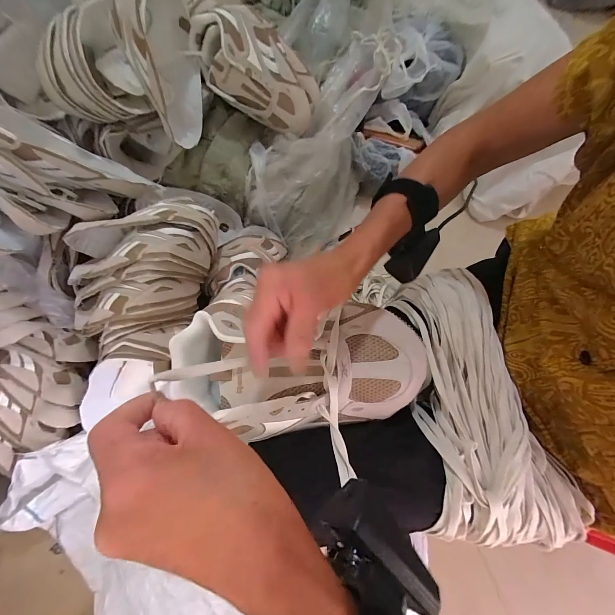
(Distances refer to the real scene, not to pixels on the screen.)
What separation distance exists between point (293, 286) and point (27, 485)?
749 mm

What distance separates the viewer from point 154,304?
0.514 metres

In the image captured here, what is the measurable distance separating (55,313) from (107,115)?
41.2cm

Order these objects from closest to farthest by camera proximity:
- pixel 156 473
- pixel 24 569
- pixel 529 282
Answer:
pixel 156 473 < pixel 529 282 < pixel 24 569

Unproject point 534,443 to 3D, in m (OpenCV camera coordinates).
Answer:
(0.222, 0.133, 0.290)

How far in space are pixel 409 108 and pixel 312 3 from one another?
0.371 m

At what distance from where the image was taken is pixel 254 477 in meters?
0.139

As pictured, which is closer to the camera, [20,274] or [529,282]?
[529,282]

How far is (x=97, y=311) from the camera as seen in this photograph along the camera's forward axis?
540mm

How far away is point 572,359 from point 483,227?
0.634 m

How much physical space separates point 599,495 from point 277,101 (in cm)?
79.5

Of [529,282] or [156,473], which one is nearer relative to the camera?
[156,473]

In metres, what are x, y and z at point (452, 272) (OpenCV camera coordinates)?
(0.192, -0.046, 0.391)

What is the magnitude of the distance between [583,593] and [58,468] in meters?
1.047

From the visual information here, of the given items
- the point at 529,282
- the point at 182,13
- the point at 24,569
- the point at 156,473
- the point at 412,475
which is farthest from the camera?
the point at 24,569

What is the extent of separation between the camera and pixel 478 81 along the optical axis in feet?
2.285

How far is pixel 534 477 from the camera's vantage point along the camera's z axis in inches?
11.09

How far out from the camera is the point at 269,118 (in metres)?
0.668

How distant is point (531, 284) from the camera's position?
1.054 ft

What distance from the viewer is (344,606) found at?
117 millimetres

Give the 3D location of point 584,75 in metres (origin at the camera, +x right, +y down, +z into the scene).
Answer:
(0.192, -0.161, 0.205)

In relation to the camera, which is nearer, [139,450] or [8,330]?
[139,450]

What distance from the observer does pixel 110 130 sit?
602 mm
